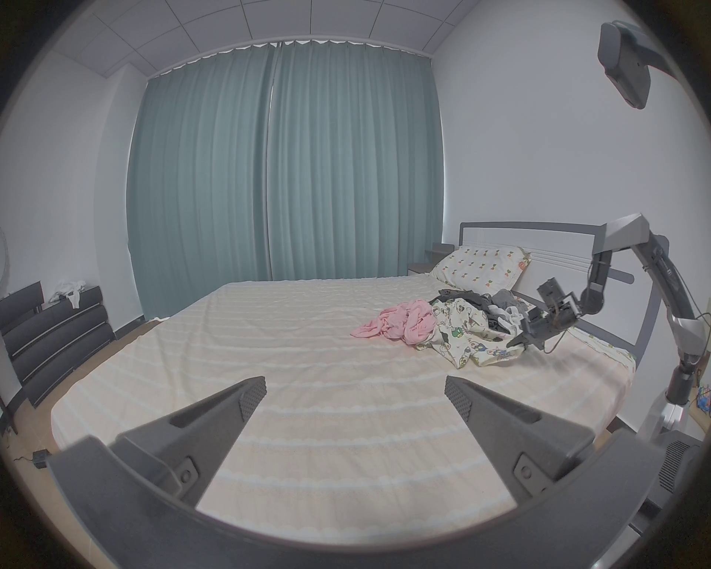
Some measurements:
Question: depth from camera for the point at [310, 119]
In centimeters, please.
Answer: 133.6 centimeters.

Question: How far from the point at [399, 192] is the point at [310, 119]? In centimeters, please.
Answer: 104.2 centimeters.

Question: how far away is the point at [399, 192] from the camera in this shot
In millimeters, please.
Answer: 1654 millimeters.

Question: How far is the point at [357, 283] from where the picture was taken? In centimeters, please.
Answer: 132.0 centimeters.

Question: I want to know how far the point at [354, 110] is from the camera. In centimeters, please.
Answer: 137.0 centimeters.

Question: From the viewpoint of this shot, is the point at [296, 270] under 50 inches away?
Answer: Nope.

